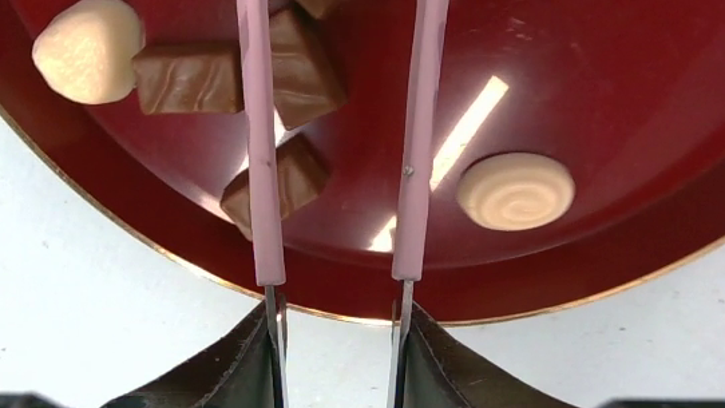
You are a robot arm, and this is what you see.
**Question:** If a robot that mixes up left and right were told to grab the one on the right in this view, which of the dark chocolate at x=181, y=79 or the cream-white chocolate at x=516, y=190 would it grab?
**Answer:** the dark chocolate

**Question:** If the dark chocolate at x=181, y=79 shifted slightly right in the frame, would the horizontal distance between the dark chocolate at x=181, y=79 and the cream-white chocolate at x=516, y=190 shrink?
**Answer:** yes

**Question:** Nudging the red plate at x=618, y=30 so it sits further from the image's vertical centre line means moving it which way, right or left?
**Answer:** right

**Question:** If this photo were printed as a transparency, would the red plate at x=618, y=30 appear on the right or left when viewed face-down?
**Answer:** left

